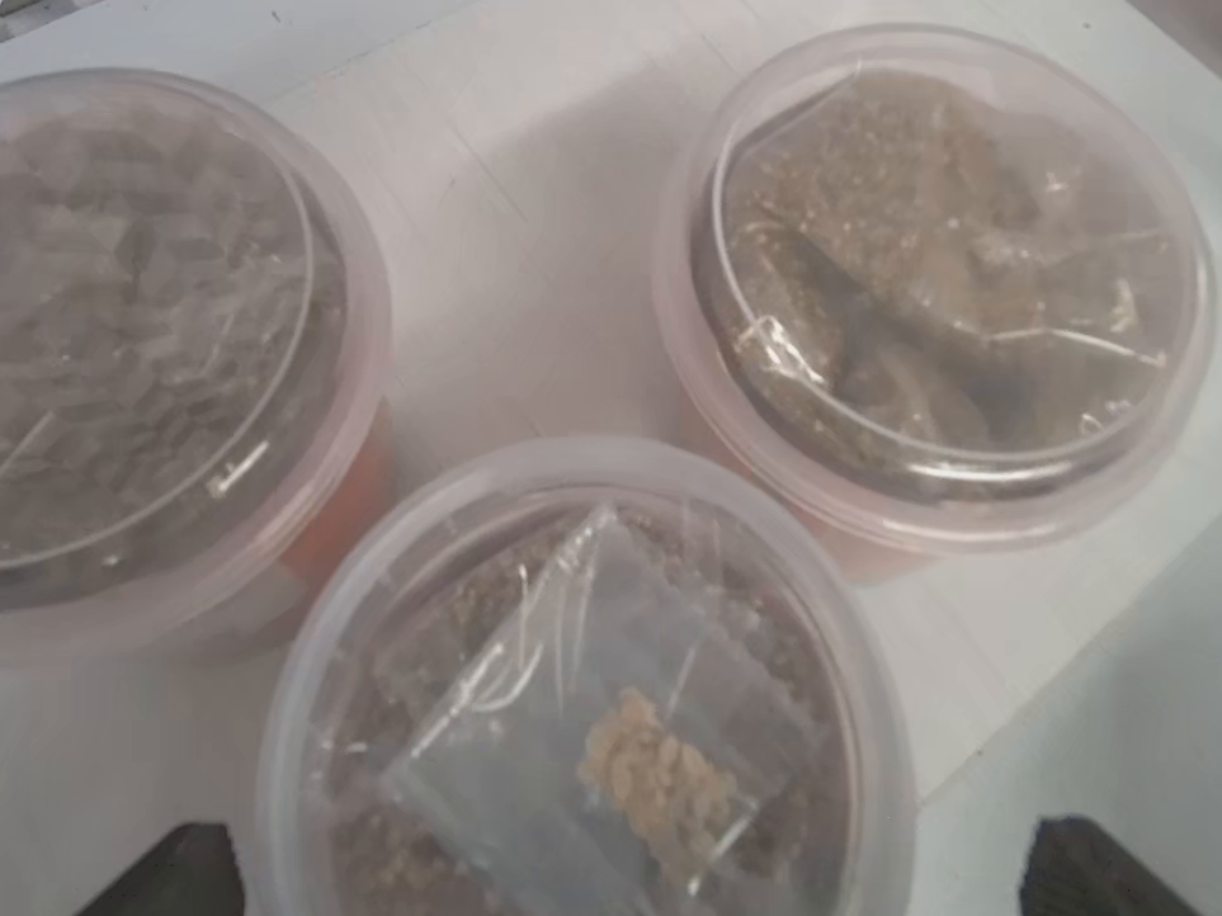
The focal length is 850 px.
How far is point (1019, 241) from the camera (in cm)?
12.9
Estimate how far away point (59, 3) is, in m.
0.312
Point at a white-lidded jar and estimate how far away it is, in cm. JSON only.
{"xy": [56, 428], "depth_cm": 10.6}
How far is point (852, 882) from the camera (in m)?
0.085
